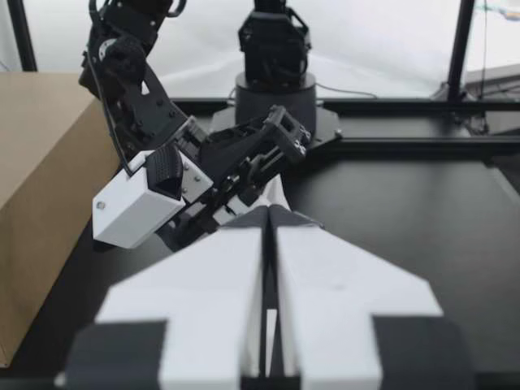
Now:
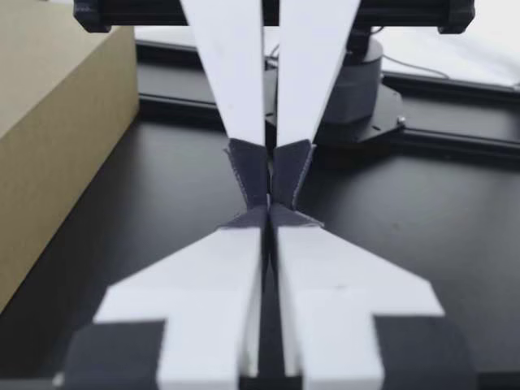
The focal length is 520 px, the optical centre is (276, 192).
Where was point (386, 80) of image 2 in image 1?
[325, 105]
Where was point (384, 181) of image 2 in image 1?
[331, 180]
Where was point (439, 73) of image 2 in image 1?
[369, 94]
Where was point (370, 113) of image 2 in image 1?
[313, 129]
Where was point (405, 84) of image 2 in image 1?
[341, 106]
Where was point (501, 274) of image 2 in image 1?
[426, 231]
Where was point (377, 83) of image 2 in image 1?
[315, 106]
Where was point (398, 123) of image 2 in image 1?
[336, 135]
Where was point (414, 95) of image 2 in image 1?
[350, 114]
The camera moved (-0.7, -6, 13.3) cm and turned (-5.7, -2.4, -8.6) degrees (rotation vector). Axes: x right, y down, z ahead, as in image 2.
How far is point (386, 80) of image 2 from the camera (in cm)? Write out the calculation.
In image 1: (325, 105)
Lens distortion: small
Corrected for the turn = (325, 105) rotated by (5.7, 2.4, 8.6) degrees = (365, 61)
Disparity in x = 365 - 386 = -21 px
Pixels from centre = 365 - 276 = 89 px
Depth = (focal length * move right - pixels from centre * move ahead) / disparity = (520 * (-0.7) - 89 * 13.3) / (-21) = (-364 - 1183.7) / (-21) = -1547.7 / (-21) = 73.7 cm
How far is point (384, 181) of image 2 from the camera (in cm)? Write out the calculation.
In image 1: (331, 180)
Lens distortion: small
Corrected for the turn = (331, 180) rotated by (5.7, 2.4, 8.6) degrees = (359, 138)
Disparity in y = 138 - 181 = -43 px
Pixels from centre = 138 - 192 = -54 px
Depth = (focal length * move down - pixels from centre * move ahead) / disparity = (520 * (-6) - (-54) * 13.3) / (-43) = (-3120 - (-718.2)) / (-43) = -2401.8 / (-43) = 55.9 cm
